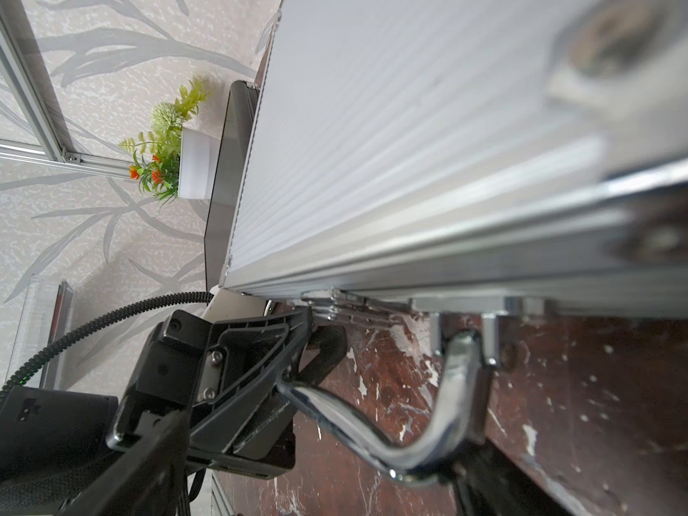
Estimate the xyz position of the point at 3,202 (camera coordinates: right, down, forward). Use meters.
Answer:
(-0.789, -0.120, 0.581)

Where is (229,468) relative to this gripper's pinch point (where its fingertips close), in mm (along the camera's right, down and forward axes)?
(-54, 59, 61)

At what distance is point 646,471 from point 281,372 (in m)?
0.125

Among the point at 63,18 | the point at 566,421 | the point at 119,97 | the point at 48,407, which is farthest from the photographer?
the point at 119,97

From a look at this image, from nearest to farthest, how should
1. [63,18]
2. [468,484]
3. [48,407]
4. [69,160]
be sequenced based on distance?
1. [468,484]
2. [48,407]
3. [63,18]
4. [69,160]

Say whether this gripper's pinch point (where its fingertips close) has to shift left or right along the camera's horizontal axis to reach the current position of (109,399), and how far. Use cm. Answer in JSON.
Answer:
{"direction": "left", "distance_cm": 13.9}

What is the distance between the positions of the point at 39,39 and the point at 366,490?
0.750 meters

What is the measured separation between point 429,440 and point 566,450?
0.074 m

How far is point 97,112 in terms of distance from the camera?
1.864ft

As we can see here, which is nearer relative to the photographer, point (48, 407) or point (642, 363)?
point (642, 363)

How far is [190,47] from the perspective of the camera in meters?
0.486

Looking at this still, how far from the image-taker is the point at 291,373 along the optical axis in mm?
137

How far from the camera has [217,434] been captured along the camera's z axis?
13.4 cm

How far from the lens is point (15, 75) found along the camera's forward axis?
435 millimetres

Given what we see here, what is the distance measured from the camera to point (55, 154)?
24.13 inches

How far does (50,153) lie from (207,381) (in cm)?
82.3

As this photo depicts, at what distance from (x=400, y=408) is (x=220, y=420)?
10.5cm

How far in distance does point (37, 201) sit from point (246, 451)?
86.5 cm

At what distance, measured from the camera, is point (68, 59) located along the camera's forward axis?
1.519 ft

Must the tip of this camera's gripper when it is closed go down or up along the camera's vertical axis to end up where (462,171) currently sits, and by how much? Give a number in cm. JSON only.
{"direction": "up", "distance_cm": 6.4}

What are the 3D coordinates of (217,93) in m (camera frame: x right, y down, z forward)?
(-0.266, -0.319, 0.580)

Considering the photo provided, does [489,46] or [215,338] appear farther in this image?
[215,338]

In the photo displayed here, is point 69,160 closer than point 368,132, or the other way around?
point 368,132

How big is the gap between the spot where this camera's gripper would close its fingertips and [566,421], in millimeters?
91

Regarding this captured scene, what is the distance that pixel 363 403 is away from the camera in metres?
0.209

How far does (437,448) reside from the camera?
72 millimetres

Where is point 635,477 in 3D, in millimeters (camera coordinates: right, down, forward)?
(87, 62, 99)
